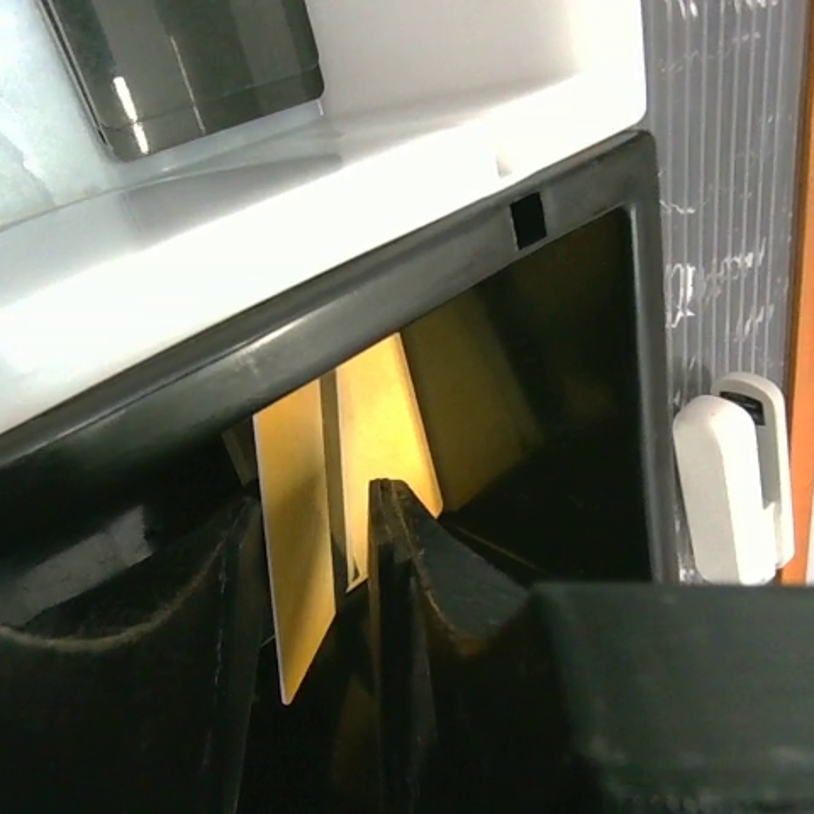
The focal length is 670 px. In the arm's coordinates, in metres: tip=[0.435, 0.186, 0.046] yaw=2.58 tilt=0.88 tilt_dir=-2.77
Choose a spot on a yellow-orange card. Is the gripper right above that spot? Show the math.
Yellow-orange card: pixel (294, 543)
Where the gripper would land: (310, 484)
Gap right in the image ≈ -0.006 m
Gap up in the image ≈ -0.012 m
Image right, in the arm's axes = (cos(yaw), sin(yaw)) = (cos(2.58), sin(2.58)) = (-0.846, 0.533)
Image up, in the arm's axes = (-sin(yaw), cos(yaw)) = (-0.533, -0.846)
Move = gap right × image right + gap up × image up = -0.006 × (-0.846, 0.533) + (-0.012) × (-0.533, -0.846) = (0.011, 0.007) m
New position = tip + move = (0.435, 0.186) + (0.011, 0.007) = (0.446, 0.193) m
Distance to move = √(0.011² + 0.007²) = 0.013 m
Lined up (within 0.02 m)? 0.013 < 0.02, so yes
